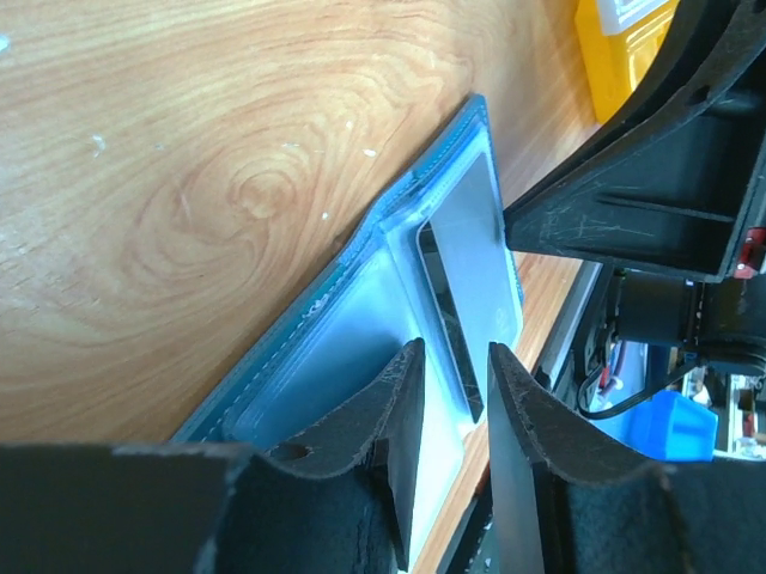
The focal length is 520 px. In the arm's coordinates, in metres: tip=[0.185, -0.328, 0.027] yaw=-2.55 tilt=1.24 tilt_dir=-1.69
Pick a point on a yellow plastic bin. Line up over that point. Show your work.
Yellow plastic bin: pixel (621, 26)
Spot straight below the gripper: (393, 345)
Gap right in the image ≈ 0.140 m
Gap up in the image ≈ 0.140 m
Image right, in the arm's axes = (cos(yaw), sin(yaw)) = (cos(-2.55), sin(-2.55)) = (-0.830, -0.558)
Image up, in the arm's axes = (-sin(yaw), cos(yaw)) = (0.558, -0.830)
Move = gap right × image right + gap up × image up = 0.140 × (-0.830, -0.558) + 0.140 × (0.558, -0.830) = (-0.038, -0.194) m
Goal = tip + move = (0.185, -0.328) + (-0.038, -0.194) = (0.147, -0.522) m
Distance to move = √((-0.038)² + (-0.194)²) = 0.198 m
Already lined up (within 0.02 m)? 0.198 ≥ 0.02, so no
